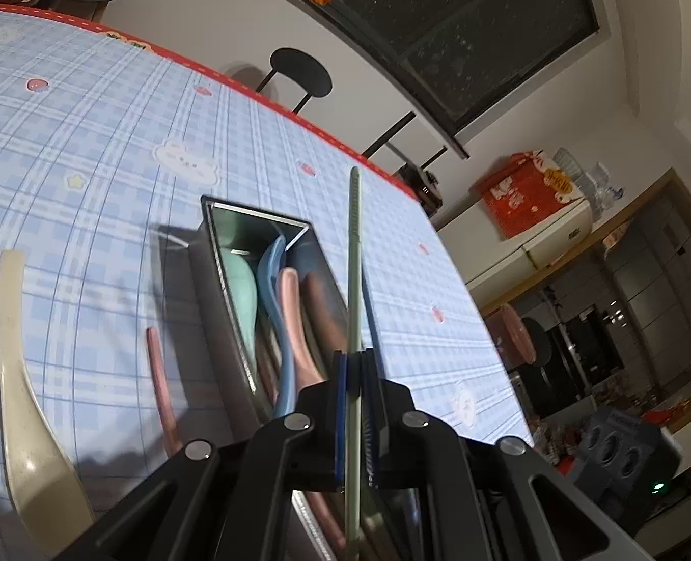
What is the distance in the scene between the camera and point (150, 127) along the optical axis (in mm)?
222

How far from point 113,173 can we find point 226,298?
14.1cm

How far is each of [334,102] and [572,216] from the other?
1.385 meters

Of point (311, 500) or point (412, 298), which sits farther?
point (412, 298)

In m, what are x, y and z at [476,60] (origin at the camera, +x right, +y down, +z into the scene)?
(0.683, -1.164, 1.251)

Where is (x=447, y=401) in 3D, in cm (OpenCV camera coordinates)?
(11.5, 13.7, 32.3)

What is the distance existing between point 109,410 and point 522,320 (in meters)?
1.453

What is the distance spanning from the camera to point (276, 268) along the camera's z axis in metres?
0.221

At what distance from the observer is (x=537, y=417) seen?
2.663 metres

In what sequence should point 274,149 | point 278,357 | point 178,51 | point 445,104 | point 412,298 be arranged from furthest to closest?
point 445,104
point 178,51
point 412,298
point 274,149
point 278,357

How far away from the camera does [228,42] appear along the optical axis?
0.827 m

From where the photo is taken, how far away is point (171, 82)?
281 millimetres

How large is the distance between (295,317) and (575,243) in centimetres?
213.9

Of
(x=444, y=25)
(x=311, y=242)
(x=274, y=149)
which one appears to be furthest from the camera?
(x=444, y=25)

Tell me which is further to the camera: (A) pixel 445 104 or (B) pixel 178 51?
(A) pixel 445 104

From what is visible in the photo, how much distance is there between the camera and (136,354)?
132mm

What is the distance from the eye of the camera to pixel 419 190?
1.327 metres

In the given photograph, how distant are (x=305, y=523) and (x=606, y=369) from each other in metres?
3.964

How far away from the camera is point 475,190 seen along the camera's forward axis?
1943 millimetres

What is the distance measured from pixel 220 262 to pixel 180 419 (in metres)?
0.085

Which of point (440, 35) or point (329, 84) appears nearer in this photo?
point (329, 84)

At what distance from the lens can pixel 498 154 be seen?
5.628 ft

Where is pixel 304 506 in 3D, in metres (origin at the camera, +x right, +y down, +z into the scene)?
(-0.018, 0.098, 0.110)
